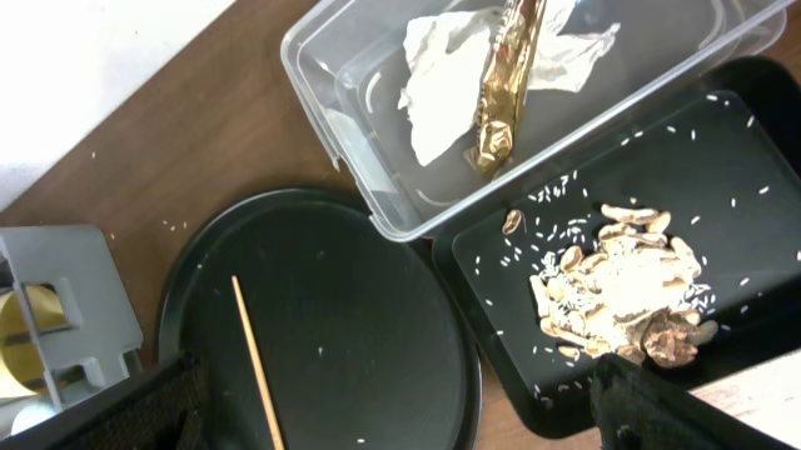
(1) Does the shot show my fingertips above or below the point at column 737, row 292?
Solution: below
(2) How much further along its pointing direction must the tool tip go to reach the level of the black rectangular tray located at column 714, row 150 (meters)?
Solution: 0.233
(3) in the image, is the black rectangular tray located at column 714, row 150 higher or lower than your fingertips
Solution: higher
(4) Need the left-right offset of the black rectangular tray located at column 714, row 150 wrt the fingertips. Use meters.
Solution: right: 0.241
